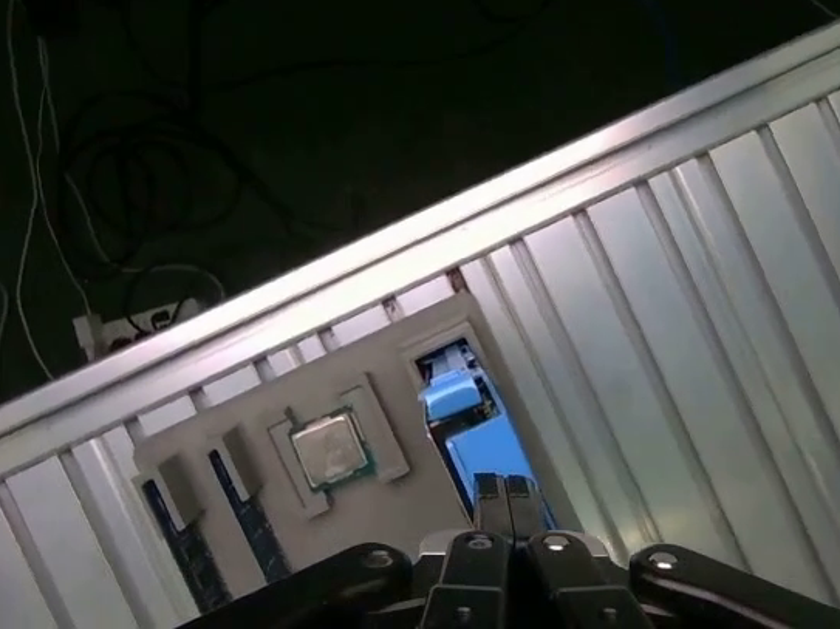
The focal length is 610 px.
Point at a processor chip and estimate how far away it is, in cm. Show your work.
Position in the image: (331, 452)
Edge pixels: (300, 462), (360, 438)
Span in pixels = sqrt((360 - 300)**2 + (462 - 438)**2) = 65 px
Real span ~ 3.5 cm
Depth = focal length * real span / span in pixels = 610 * 3.5 / 65 = 32.8 cm
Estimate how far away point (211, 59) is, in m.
1.155
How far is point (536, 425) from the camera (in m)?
0.347
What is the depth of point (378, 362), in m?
0.337
